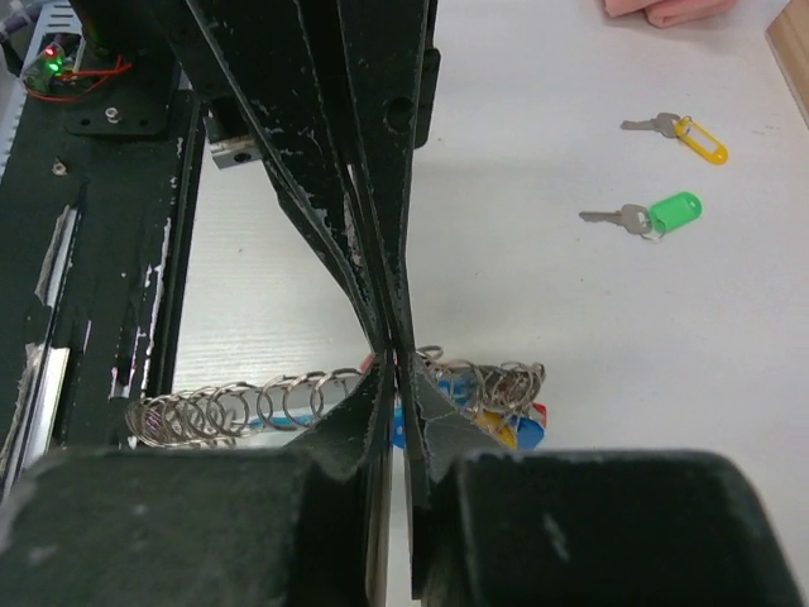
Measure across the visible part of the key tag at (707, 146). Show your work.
Real size ≈ 4.9 cm
Endpoints: (677, 122), (725, 161)
Size in the image = √((725 - 677)² + (161 - 122)²) = 62 px
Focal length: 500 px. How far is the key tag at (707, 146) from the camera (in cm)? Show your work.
Depth = focal length × real size / size in the image = 500 × 4.9 / 62 = 39.5 cm
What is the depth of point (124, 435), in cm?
27.7
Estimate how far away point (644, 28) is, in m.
0.442
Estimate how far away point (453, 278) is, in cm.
33.1
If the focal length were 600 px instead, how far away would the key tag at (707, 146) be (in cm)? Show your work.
Depth = focal length × real size / size in the image = 600 × 4.9 / 62 = 47.4 cm
